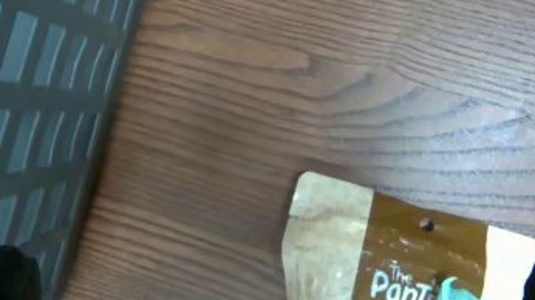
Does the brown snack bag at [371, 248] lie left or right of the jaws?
My answer: right.
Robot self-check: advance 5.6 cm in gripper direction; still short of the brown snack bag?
Yes.
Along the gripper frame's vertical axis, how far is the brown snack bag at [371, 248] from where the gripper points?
The gripper should go 11.9 cm down.
